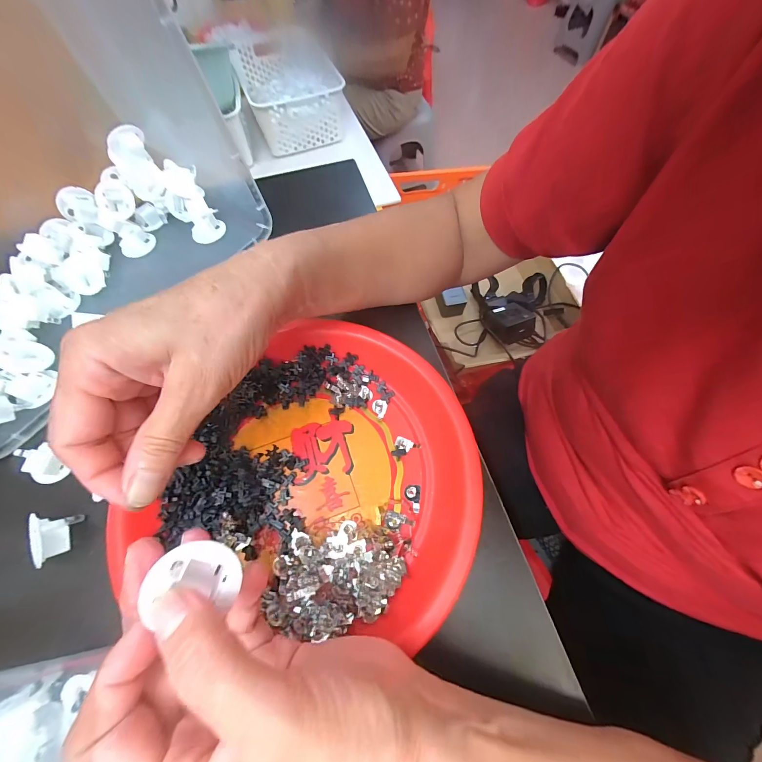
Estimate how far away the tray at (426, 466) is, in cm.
22.3
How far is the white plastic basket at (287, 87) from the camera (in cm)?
81.1
